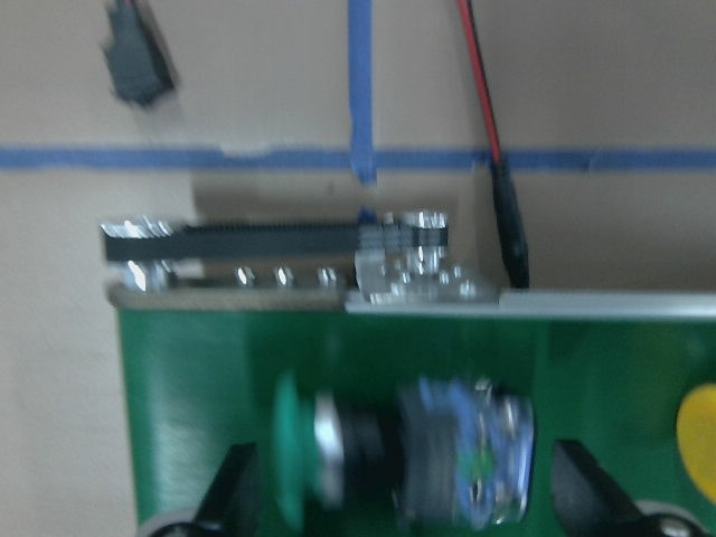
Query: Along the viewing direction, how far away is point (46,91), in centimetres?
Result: about 22.4 cm
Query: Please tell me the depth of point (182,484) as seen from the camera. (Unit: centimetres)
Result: about 18.4 cm
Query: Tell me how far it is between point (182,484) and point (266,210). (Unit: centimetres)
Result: about 11.9 cm
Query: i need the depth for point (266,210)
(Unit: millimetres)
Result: about 238 mm
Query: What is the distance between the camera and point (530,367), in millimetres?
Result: about 178 mm
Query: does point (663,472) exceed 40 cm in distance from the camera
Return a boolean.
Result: false
